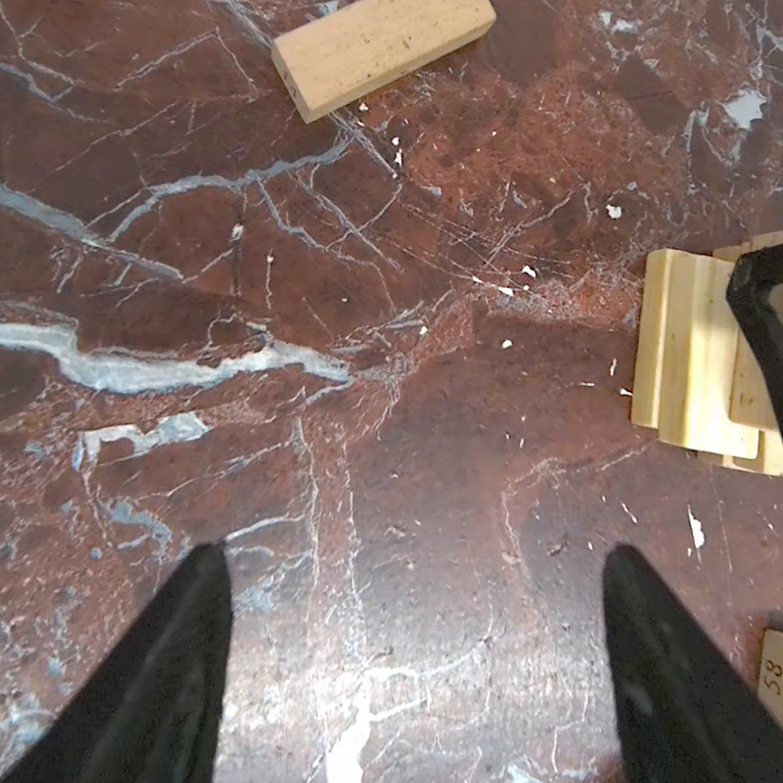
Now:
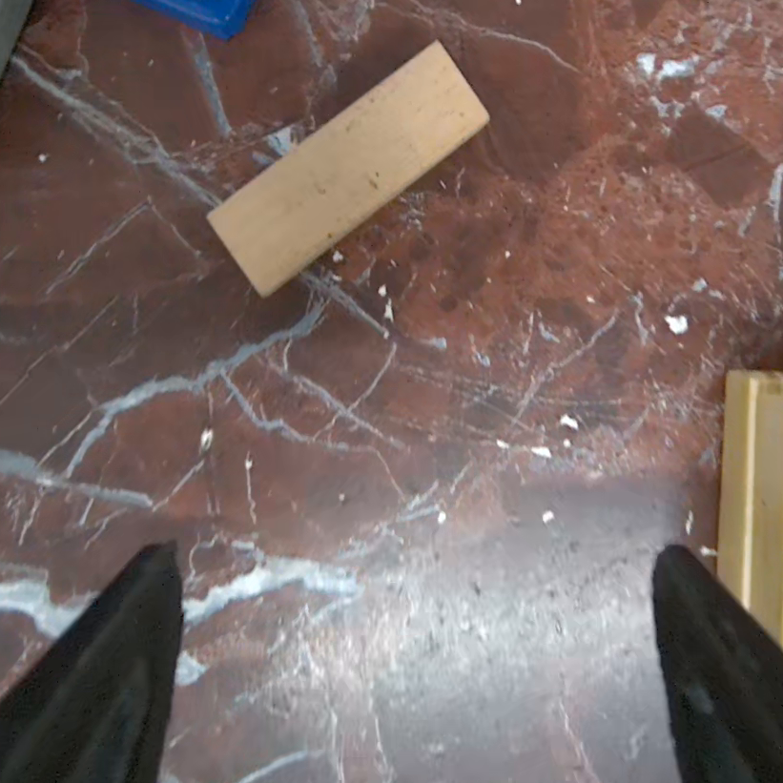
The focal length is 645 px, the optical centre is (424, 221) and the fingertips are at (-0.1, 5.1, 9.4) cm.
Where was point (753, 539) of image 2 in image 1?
[663, 367]
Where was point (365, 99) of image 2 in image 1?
out of view
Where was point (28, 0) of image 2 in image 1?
out of view
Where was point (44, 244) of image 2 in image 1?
[122, 45]
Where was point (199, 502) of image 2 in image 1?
[224, 283]
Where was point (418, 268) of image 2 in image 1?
[425, 130]
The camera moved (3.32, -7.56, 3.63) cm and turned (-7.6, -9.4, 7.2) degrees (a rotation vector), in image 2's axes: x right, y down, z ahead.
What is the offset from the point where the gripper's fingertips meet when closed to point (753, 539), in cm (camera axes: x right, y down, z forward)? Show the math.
In image 1: (663, 367)
Lens distortion: small
With the camera's turn undone = (663, 367) rotated by (7.6, 9.4, -7.2) degrees = (799, 248)
Shift in y = 248 - 539 = -291 px
Pixels from centre = 248 - 221 = 27 px
Depth = (focal length * move down - pixels from centre * move ahead) / shift = (645 * (-7.56) - 27 * 3.63) / (-291) = (-4876.2 - 98.01) / (-291) = -4974.21 / (-291) = 17.1 cm
Right of the camera ≈ 8.8 cm
Down from the camera ≈ 7.9 cm
Offset = (right, down, depth) - fingertips = (8.8, 7.9, 17.1) - (-0.1, 5.1, 9.4) = (8.9, 2.8, 7.7) cm
Is that point where the fingertips would close? no
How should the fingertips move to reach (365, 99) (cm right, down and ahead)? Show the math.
In image 1: out of view, so can't triangulate
Depth by eye ≈ 17.1 cm
Right of the camera ≈ -1.6 cm
Down from the camera ≈ -3.0 cm
Offset = (right, down, depth) - fingertips = (-1.6, -3.0, 17.1) - (-0.1, 5.1, 9.4) = (-1.5, -8.1, 7.7) cm
Is that point where the fingertips would close? no
